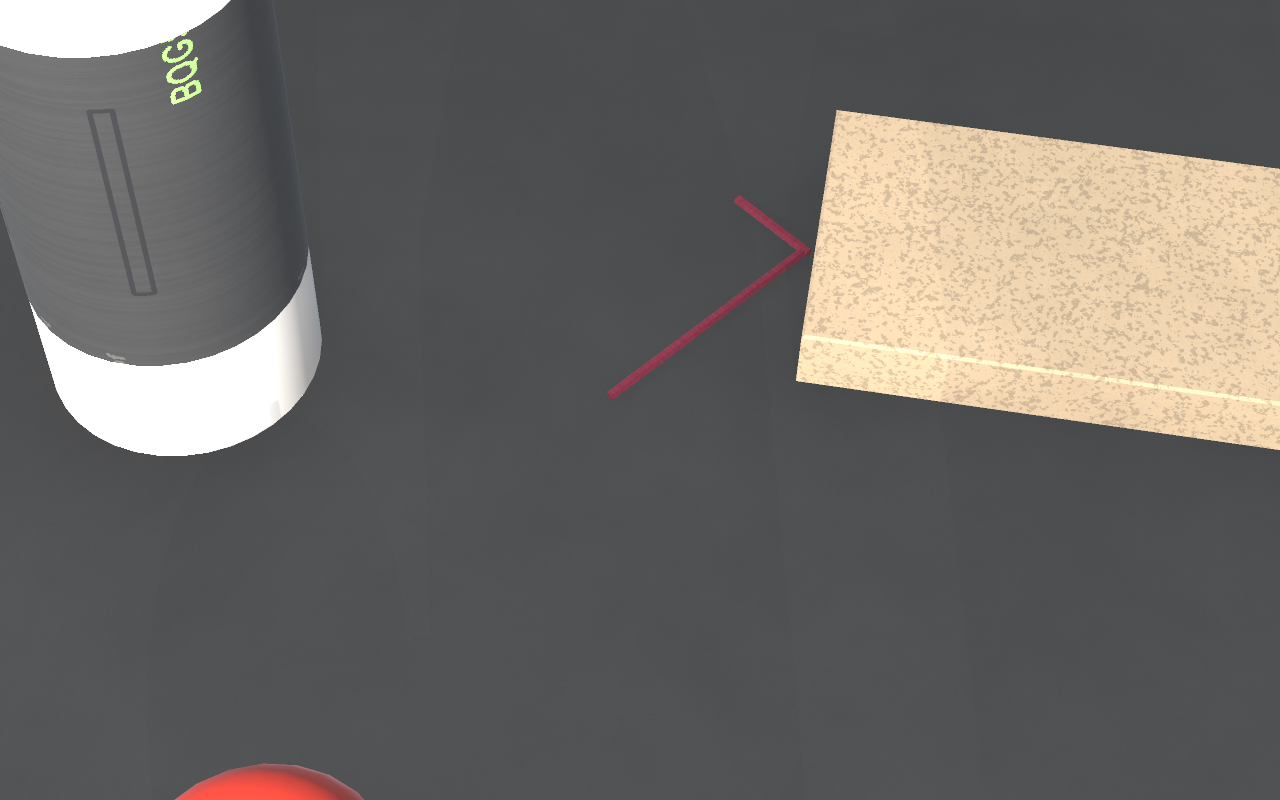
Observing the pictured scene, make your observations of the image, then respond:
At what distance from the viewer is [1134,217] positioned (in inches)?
25.31

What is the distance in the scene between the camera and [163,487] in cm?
60.3

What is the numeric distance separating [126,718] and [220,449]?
0.279 ft

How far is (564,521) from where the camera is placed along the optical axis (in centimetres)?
60.0

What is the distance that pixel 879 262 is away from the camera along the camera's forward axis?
2.068 ft

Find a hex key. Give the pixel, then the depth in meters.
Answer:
(728, 305), 0.643 meters

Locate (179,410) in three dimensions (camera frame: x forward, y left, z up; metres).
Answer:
(0.594, 0.123, -0.003)

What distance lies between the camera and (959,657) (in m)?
0.58

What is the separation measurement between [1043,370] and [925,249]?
5.2 centimetres

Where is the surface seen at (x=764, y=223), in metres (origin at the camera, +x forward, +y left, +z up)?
(0.664, -0.037, 0.053)

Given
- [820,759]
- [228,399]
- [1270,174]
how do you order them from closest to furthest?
[820,759]
[228,399]
[1270,174]

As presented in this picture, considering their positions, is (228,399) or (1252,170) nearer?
(228,399)

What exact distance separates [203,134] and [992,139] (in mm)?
250

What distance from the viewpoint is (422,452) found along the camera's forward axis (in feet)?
2.01

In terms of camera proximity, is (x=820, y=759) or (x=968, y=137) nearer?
(x=820, y=759)

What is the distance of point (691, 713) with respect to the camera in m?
0.56

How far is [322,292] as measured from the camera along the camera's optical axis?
2.120ft

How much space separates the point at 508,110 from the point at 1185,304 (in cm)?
21.5
